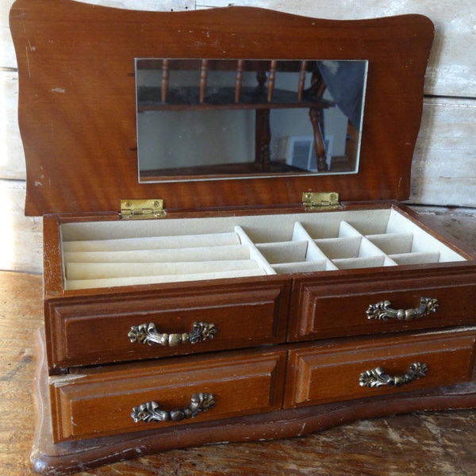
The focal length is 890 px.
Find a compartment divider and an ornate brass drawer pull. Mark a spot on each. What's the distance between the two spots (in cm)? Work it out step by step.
Compartment divider: pixel (254, 251), depth ≈ 57.7 cm
Ornate brass drawer pull: pixel (171, 339), depth ≈ 50.2 cm
Gap in the image plane ≈ 6.8 cm
Depth gap = 57.7 - 50.2 = 7.5 cm
Distance = √(gap in the image plane² + depth gap²) = √(6.8² + 7.5²) = 10.1 cm
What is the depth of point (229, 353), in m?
0.527
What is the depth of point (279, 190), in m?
0.632
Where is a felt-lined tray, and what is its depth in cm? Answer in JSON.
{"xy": [242, 247], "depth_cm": 59.0}
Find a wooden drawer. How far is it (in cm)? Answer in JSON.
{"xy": [169, 317], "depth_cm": 50.6}
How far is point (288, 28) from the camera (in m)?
0.596
